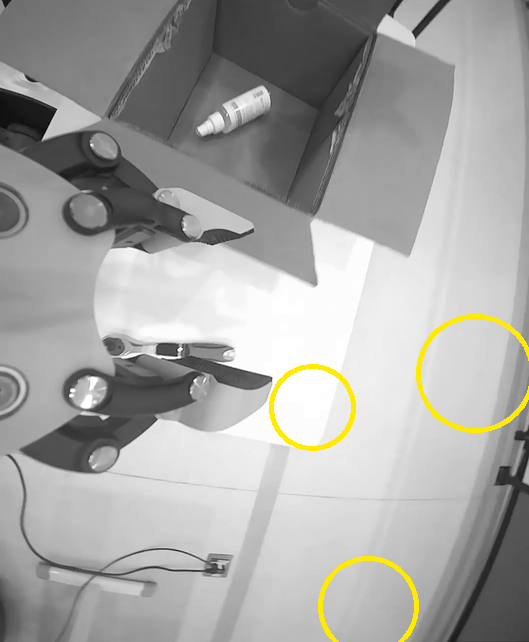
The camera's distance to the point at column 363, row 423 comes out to 1193 millimeters.
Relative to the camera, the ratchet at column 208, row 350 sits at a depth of 373 millimeters.
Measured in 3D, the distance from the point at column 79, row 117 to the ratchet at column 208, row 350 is 408 millimeters.
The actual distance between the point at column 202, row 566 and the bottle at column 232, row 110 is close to 1531 millimeters.
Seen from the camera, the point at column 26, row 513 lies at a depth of 789 millimeters.
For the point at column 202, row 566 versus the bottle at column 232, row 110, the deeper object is the point at column 202, row 566.
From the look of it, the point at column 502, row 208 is 1463 millimeters from the camera.
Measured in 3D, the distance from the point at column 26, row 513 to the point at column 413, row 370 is 1790 millimeters.
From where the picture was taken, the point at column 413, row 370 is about 1278 millimeters away.
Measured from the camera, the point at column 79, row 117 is 355 millimeters away.
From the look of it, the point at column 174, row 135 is 377 millimeters from the camera.
